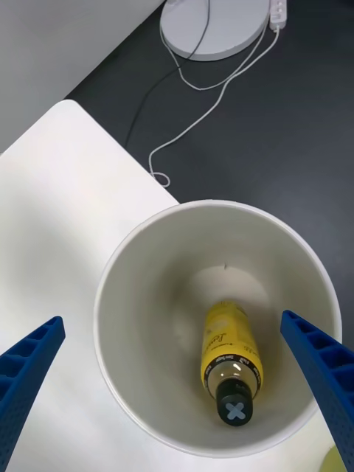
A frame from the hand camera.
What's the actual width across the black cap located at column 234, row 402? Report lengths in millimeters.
29
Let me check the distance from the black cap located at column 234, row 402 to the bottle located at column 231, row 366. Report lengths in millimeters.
36
